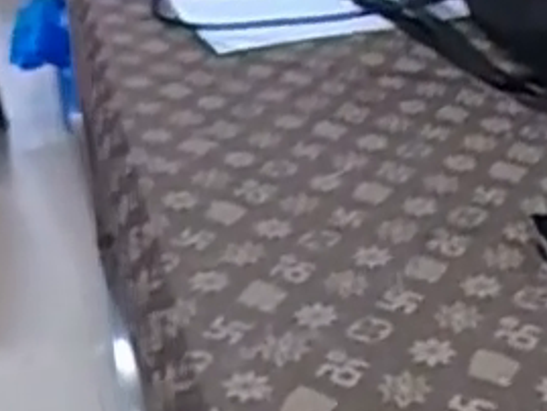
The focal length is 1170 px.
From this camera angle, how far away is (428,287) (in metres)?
0.612

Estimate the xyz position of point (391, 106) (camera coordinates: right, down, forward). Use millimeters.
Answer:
(84, -70, 826)

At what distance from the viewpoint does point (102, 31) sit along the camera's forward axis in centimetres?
96.9

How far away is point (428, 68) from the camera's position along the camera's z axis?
89.2 centimetres

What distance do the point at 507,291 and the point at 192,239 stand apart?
0.585ft

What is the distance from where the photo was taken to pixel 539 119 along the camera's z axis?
2.650 ft

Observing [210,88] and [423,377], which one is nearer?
[423,377]

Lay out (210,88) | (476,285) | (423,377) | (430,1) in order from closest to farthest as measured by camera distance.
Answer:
(423,377) < (476,285) < (210,88) < (430,1)

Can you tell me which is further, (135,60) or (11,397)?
(11,397)

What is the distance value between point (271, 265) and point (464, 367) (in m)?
0.130

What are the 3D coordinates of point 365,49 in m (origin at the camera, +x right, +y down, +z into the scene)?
(0.073, -0.125, 0.933)

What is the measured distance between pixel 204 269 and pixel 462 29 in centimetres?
42.7

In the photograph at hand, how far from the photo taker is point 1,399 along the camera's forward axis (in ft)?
6.540

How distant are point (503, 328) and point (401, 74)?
1.133 ft

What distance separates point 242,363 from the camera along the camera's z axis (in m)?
0.557

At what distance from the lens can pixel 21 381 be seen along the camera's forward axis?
77.76 inches

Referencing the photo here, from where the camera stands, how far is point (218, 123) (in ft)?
2.644

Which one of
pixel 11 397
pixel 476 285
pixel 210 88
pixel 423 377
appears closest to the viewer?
pixel 423 377

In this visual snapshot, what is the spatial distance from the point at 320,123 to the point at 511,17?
0.221 m

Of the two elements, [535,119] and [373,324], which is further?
[535,119]

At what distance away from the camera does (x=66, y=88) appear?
2717mm

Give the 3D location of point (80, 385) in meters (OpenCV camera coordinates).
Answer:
(-0.320, 0.297, 1.961)

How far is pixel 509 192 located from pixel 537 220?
5.2 cm
